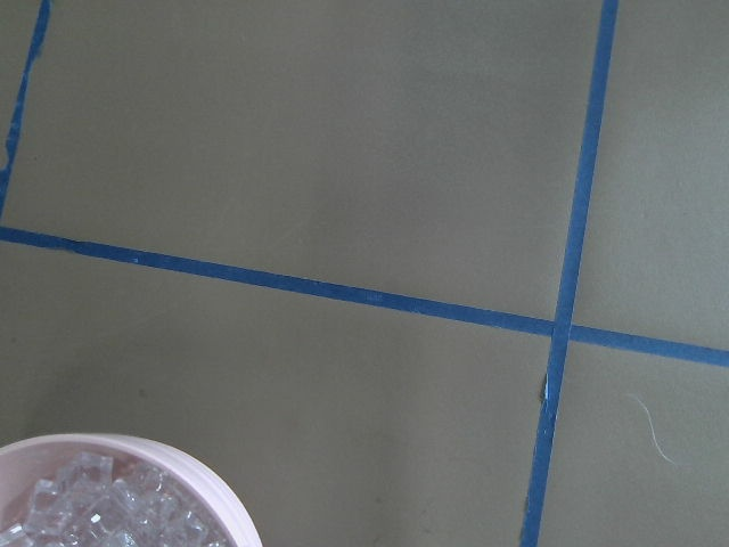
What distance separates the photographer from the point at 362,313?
1.148 ft

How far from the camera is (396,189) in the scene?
1.165 feet

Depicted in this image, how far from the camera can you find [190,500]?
0.304 m

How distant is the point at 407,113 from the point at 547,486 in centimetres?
25.9

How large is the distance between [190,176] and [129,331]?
0.378 feet

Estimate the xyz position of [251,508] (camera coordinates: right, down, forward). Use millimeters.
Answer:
(-75, 155, 345)

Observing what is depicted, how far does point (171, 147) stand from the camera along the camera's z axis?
372 mm

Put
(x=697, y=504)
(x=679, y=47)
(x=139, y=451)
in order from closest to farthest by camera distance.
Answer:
1. (x=139, y=451)
2. (x=697, y=504)
3. (x=679, y=47)

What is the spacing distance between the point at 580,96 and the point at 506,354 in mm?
178

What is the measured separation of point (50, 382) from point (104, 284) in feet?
0.252

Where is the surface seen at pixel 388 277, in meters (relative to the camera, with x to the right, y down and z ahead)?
(0.015, 0.004, 0.350)

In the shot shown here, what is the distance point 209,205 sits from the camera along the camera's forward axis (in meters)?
0.366

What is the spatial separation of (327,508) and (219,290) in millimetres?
161

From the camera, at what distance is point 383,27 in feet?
1.200

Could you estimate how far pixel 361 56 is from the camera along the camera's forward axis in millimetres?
365

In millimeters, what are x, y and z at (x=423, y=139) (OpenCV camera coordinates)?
(39, -89, 356)

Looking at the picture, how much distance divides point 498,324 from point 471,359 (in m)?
0.029

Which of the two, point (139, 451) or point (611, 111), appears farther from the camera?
point (611, 111)

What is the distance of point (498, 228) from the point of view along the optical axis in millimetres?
347

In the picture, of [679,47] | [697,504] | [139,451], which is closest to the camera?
[139,451]

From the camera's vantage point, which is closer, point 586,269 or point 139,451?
point 139,451

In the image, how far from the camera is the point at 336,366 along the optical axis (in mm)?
348
